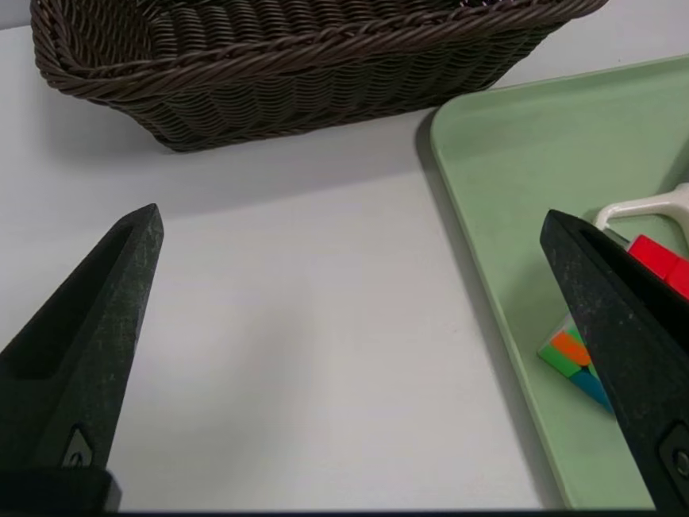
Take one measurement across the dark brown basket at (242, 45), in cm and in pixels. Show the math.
Physical span ≈ 26.6 cm
Edges: (35, 50), (531, 50)
Span in the image = 531 - 35 = 496 px
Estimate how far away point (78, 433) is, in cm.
7.6
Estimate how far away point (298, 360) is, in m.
0.27
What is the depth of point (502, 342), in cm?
26.8
